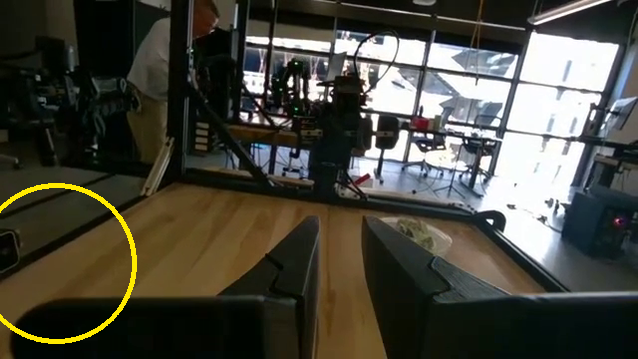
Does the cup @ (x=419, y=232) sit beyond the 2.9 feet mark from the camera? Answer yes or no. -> no
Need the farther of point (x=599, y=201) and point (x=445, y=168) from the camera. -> point (x=445, y=168)
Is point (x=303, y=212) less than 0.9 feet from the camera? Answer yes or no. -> no
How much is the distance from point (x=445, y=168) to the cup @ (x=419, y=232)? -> 13.5 feet
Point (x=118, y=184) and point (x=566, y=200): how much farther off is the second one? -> 9.3 feet
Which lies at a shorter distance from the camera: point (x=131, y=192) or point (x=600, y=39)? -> point (x=131, y=192)
